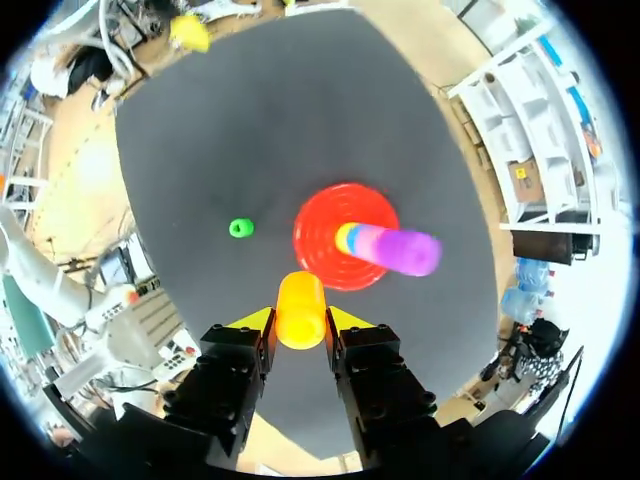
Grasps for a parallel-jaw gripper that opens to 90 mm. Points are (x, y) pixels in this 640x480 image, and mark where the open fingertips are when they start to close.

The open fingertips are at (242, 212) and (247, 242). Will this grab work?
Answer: Yes

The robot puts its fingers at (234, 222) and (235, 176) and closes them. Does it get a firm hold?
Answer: No

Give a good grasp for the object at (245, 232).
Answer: [[241, 212], [245, 242]]

